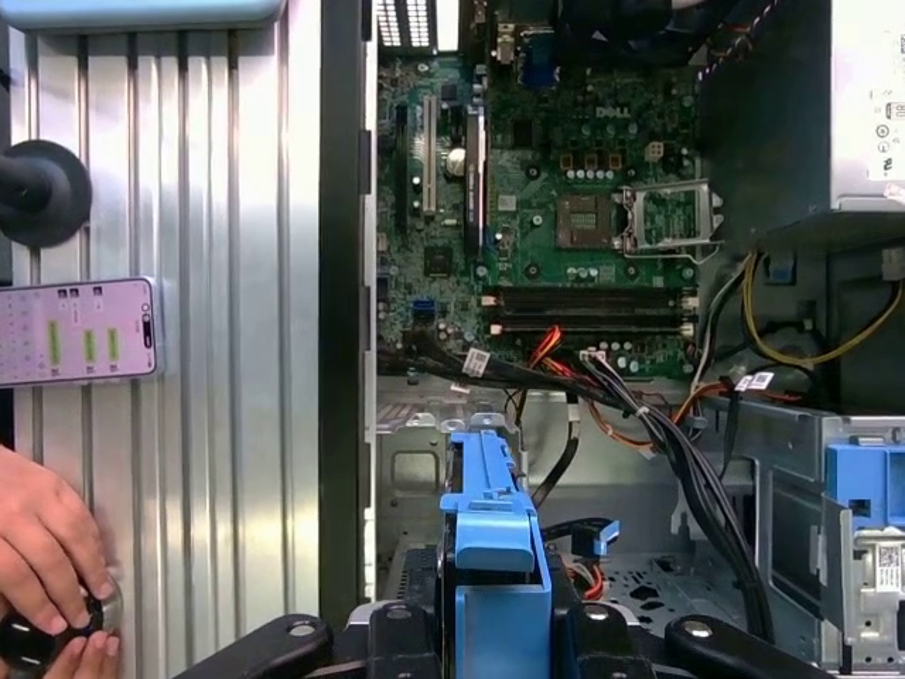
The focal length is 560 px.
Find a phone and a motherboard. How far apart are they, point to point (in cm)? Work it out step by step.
Phone: pixel (64, 331), depth ≈ 43.1 cm
Motherboard: pixel (519, 169), depth ≈ 42.5 cm
Gap in the image plane ≈ 37.3 cm
Depth gap = 43.1 − 42.5 = 0.6 cm
Total distance = √(gap in the image plane² + depth gap²) = √(37.3² + 0.6²) = 37.3 cm
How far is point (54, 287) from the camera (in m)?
0.431
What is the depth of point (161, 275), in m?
0.439
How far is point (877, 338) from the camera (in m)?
0.380
